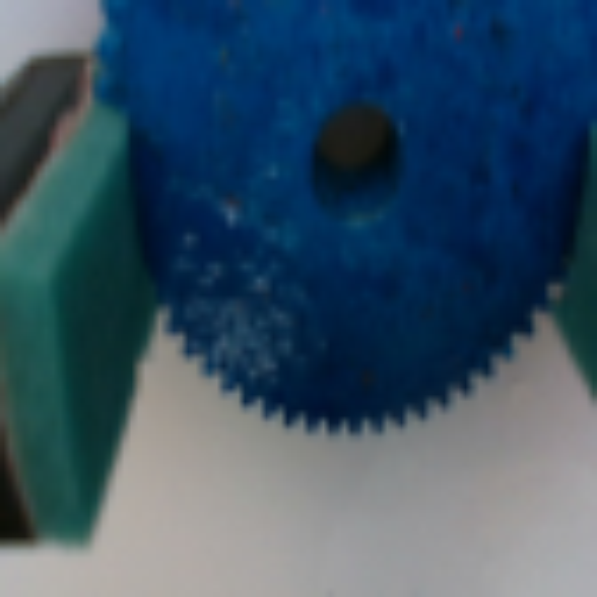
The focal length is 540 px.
Where along the depth axis is point (230, 479), counting from the camera? Reply in plain English.

25.2 centimeters.

What's the straight distance from point (508, 486) over to point (188, 429)? Reply in plain English.

About 16.1 centimeters.

For the log: distance between point (501, 479) and point (230, 479)? Reply in plain English.

approx 13.4 centimeters

